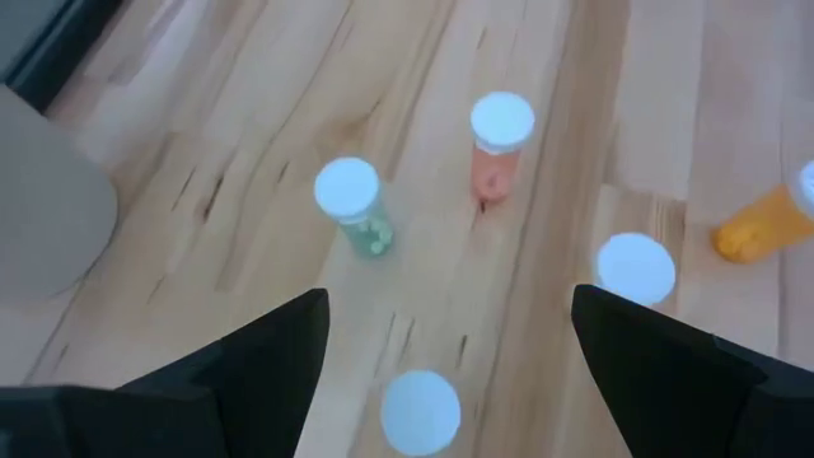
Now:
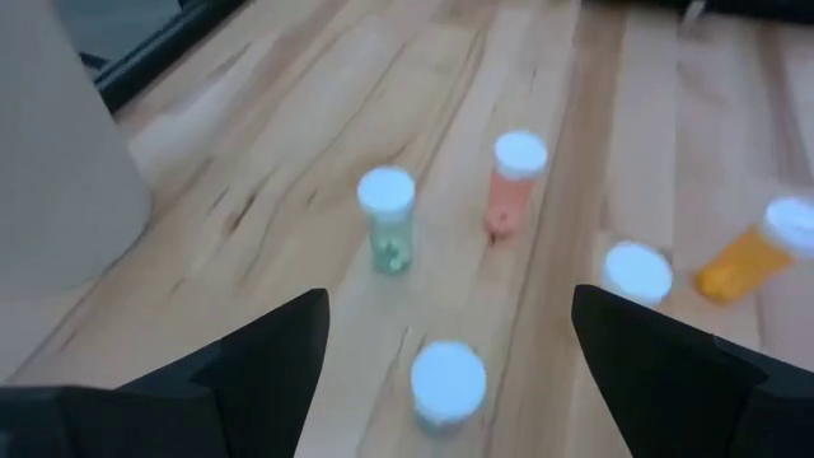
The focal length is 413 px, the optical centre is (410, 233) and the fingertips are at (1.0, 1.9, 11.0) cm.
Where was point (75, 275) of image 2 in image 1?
[59, 281]
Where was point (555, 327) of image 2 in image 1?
[551, 299]
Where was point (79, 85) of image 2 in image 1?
out of view
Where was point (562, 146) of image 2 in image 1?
[562, 84]
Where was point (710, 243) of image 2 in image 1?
[734, 190]
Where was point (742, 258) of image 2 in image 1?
[767, 219]
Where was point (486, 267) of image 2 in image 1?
[476, 239]
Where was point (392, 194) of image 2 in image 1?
[355, 192]
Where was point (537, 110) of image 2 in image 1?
[533, 38]
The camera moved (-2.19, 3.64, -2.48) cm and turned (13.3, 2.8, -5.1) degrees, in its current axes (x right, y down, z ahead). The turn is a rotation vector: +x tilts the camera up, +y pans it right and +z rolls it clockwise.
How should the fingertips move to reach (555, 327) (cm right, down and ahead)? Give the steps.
Same point in image 1: (551, 299)
Lens distortion: small
With the camera's turn undone = (551, 299) rotated by (-13.3, -2.8, 5.1) degrees = (527, 414)
Shift in y = 414 - 327 = 87 px
Pixels from centre = 414 - 233 = 181 px
Depth = (focal length * move down - pixels from centre * move ahead) / shift = (413 * 3.64 - 181 * (-2.48)) / 87 = (1503.32 - (-448.88)) / 87 = 1952.2 / 87 = 22.4 cm
Right of the camera = (x - centre x) * depth / focal length = (555 - 410) * 22.4 / 413 = 7.9 cm
Down from the camera = (y - centre y) * depth / focal length = (327 - 233) * 22.4 / 413 = 5.1 cm
Offset = (right, down, depth) - fingertips = (7.9, 5.1, 22.4) - (1.0, 1.9, 11.0) = (6.9, 3.2, 11.4) cm
Between the fingers? no
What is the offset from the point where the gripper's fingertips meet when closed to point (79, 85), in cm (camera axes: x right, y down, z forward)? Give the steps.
Same point in image 1: out of view, so can't triangulate
Depth ≈ 19.1 cm
Right of the camera ≈ -15.5 cm
Down from the camera ≈ -6.9 cm
Offset = (right, down, depth) - fingertips = (-15.5, -6.9, 19.1) - (1.0, 1.9, 11.0) = (-16.5, -8.8, 8.1) cm
Between the fingers? no
